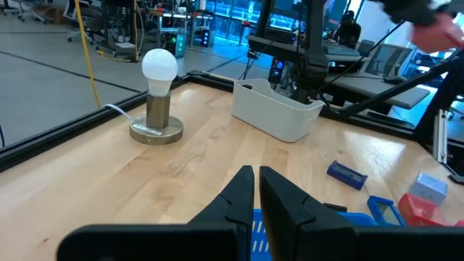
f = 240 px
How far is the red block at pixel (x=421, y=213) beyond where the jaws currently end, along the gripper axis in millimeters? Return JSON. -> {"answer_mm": 178}
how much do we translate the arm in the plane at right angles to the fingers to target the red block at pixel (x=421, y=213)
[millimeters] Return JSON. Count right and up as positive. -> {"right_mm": 258, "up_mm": -166}
